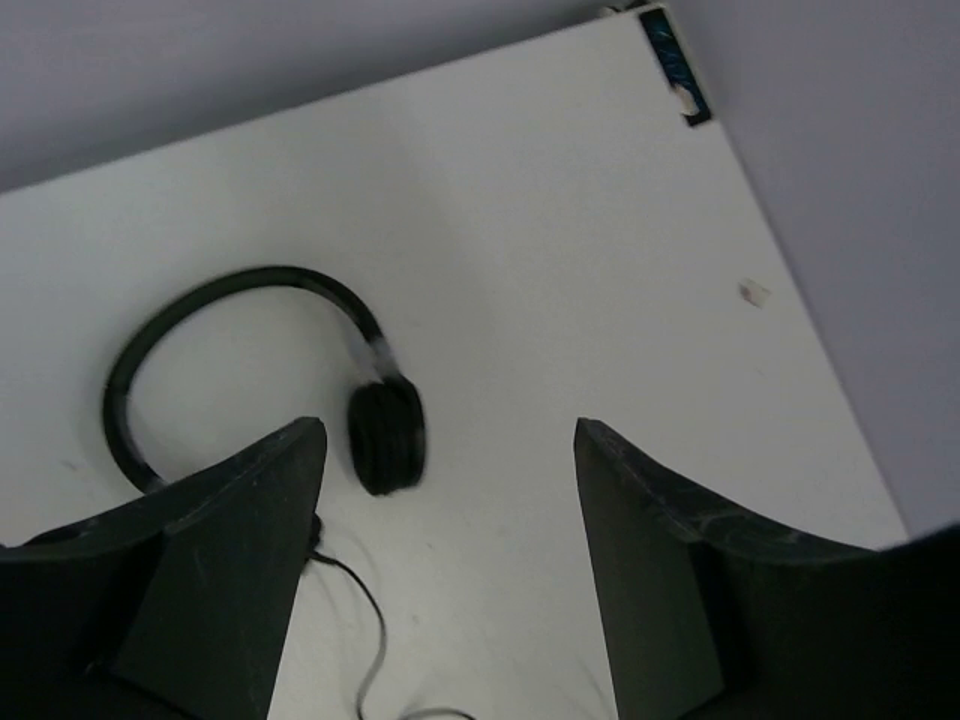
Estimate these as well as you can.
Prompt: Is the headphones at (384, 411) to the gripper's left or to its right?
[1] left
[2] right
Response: 1

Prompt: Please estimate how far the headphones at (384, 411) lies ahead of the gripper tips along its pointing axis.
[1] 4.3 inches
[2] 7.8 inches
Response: 1

